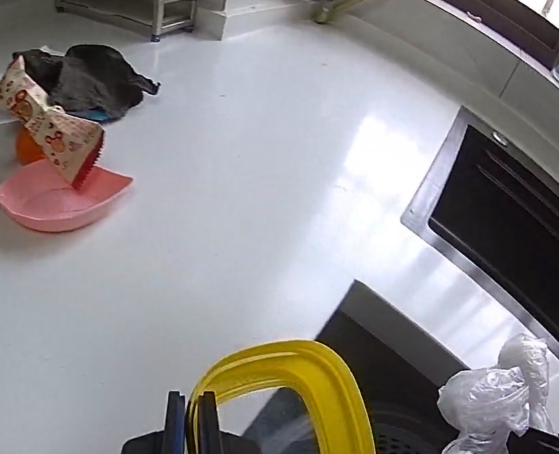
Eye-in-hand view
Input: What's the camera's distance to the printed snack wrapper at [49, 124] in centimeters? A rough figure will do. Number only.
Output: 24
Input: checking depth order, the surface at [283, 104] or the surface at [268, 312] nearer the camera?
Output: surface at [268, 312]
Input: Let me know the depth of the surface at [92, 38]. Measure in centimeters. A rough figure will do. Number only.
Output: 48
